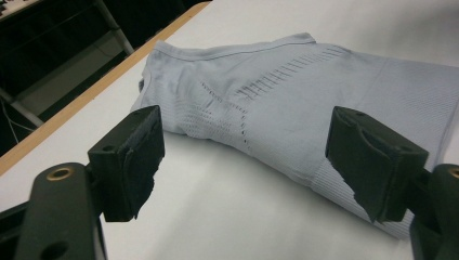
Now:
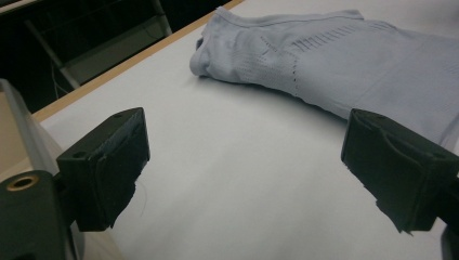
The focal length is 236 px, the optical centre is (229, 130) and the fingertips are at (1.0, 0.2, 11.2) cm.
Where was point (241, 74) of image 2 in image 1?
[187, 130]
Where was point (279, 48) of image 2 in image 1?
[224, 98]
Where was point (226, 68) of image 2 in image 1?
[171, 122]
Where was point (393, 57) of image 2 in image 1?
[352, 94]
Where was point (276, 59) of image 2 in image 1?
[222, 112]
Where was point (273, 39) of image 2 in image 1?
[216, 86]
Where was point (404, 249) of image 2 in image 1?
out of view
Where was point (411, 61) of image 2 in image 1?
[372, 96]
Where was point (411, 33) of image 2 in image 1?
[368, 56]
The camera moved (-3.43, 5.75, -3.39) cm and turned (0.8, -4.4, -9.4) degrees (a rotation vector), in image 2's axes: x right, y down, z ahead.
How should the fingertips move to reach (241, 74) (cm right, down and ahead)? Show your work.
In image 1: (187, 130)
Lens distortion: small
Without the rotation = (187, 130) rotated by (-0.8, 4.4, 9.4) degrees = (206, 128)
Shift in y = 128 - 74 = 54 px
Pixels from centre = 128 - 130 = -2 px
Depth = (focal length * move down - pixels from centre * move ahead) / shift = (236 * 5.75 - (-2) * (-3.39)) / 54 = (1357 - 6.78) / 54 = 1350.22 / 54 = 25.0 cm
Right of the camera = (x - centre x) * depth / focal length = (241 - 229) * 25.0 / 236 = 1.3 cm
Down from the camera = (y - centre y) * depth / focal length = (74 - 130) * 25.0 / 236 = -5.9 cm
Offset = (right, down, depth) - fingertips = (1.3, -5.9, 25.0) - (1.0, 0.2, 11.2) = (0.3, -6.1, 13.8) cm
Between the fingers? no
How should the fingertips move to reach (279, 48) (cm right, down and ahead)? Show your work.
In image 1: (224, 98)
Lens distortion: small
Without the rotation = (224, 98) rotated by (-0.8, 4.4, 9.4) degrees = (247, 102)
Shift in y = 102 - 48 = 54 px
Pixels from centre = 102 - 130 = -28 px
Depth = (focal length * move down - pixels from centre * move ahead) / shift = (236 * 5.75 - (-28) * (-3.39)) / 54 = (1357 - 94.92) / 54 = 1262.08 / 54 = 23.4 cm
Right of the camera = (x - centre x) * depth / focal length = (279 - 229) * 23.4 / 236 = 5.0 cm
Down from the camera = (y - centre y) * depth / focal length = (48 - 130) * 23.4 / 236 = -8.1 cm
Offset = (right, down, depth) - fingertips = (5.0, -8.1, 23.4) - (1.0, 0.2, 11.2) = (4.0, -8.3, 12.2) cm
Between the fingers? no
